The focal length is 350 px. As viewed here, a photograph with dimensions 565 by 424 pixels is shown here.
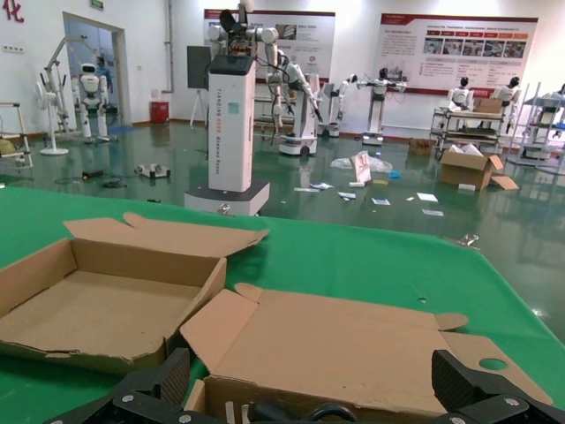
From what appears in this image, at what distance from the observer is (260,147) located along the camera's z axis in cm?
597.0

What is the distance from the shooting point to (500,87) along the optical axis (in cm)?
579.5

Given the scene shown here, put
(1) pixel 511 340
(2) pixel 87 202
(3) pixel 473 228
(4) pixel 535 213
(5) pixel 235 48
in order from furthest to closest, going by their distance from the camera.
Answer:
(4) pixel 535 213 → (3) pixel 473 228 → (5) pixel 235 48 → (2) pixel 87 202 → (1) pixel 511 340

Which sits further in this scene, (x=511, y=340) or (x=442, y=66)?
(x=442, y=66)

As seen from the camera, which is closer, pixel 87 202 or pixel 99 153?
pixel 87 202

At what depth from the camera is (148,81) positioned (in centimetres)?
671.9

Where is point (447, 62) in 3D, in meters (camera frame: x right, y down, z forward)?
(3.043, -2.838, 6.409)

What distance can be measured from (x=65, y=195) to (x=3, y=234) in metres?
0.246

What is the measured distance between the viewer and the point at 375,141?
22.465 ft

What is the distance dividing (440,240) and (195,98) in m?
7.222

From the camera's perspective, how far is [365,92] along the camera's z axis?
6.730 meters

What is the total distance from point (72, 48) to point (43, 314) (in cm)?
629.9

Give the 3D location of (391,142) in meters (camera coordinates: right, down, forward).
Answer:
(2.171, -1.447, 7.002)

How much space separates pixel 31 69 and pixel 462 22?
712.0 centimetres

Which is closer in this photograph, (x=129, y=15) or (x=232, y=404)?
(x=232, y=404)

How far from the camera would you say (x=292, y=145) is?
5.525 meters

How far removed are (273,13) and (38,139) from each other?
4741 mm

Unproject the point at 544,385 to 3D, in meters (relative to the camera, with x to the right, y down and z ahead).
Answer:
(0.282, 0.186, 0.371)

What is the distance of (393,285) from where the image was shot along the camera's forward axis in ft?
1.810

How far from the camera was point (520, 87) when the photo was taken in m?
6.281

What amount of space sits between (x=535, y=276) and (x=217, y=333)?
2.629 meters

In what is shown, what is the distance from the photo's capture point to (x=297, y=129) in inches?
216.49

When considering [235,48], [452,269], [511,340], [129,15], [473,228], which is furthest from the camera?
[129,15]
